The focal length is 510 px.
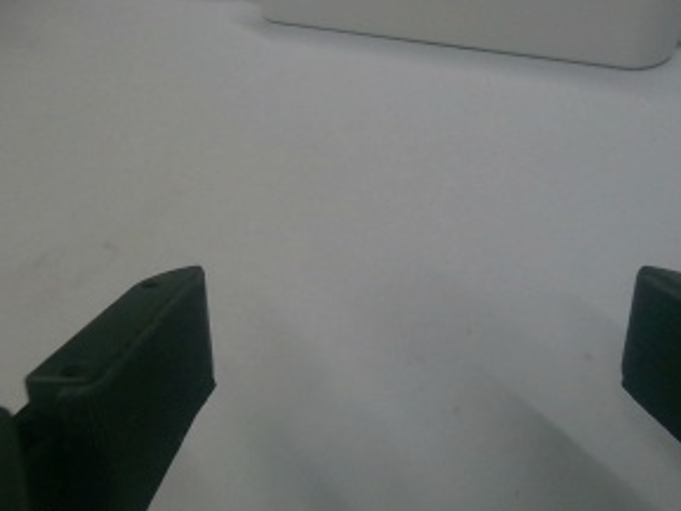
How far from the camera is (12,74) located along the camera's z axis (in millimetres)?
272

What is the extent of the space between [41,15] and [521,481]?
1.206 ft

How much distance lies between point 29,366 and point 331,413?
0.087 meters

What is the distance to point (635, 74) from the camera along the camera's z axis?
0.646 ft

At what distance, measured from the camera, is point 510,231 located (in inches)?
6.03

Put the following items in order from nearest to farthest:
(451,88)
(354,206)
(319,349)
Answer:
(319,349) < (354,206) < (451,88)

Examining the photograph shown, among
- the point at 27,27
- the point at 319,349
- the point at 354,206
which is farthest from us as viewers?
the point at 27,27

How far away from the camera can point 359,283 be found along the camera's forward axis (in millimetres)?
148

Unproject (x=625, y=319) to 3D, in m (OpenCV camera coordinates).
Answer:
(0.074, 0.016, 0.129)

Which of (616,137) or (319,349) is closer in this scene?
(319,349)

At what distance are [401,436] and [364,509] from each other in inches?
0.70

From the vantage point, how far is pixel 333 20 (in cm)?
25.1

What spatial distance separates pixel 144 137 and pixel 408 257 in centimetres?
12.9

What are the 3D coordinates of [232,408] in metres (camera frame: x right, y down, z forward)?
(-0.027, 0.038, 0.128)

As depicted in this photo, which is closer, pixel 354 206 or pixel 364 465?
pixel 364 465

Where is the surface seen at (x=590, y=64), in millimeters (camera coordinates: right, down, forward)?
(102, -78, 205)

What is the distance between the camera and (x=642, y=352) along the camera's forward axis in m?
0.086

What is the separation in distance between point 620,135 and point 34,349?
7.85 inches

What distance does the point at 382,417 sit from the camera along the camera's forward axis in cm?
12.0

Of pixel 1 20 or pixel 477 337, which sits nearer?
pixel 477 337

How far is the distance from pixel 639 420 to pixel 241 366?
96mm

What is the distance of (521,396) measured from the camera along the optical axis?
0.119 metres

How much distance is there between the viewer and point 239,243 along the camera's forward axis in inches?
6.55
